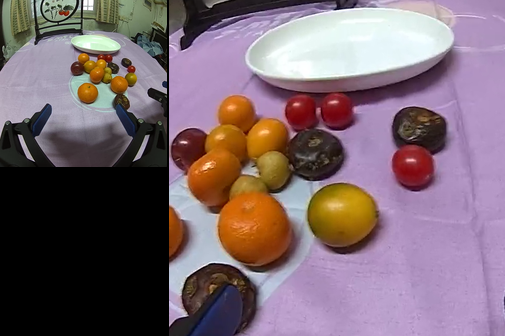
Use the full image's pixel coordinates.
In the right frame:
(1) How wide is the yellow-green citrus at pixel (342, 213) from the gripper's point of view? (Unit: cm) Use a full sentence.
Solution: Width-wise, the yellow-green citrus at pixel (342, 213) comes in at 4.0 cm.
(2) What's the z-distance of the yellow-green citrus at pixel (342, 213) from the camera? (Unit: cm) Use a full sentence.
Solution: Relative to the camera, the yellow-green citrus at pixel (342, 213) sits at a depth of 17.4 cm.
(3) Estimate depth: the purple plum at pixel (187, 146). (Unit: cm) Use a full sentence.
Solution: From the look of it, the purple plum at pixel (187, 146) is 23.3 cm from the camera.
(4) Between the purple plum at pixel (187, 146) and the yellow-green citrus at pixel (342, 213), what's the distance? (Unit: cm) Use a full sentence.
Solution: distance from the purple plum at pixel (187, 146) to the yellow-green citrus at pixel (342, 213) is roughly 16.1 cm
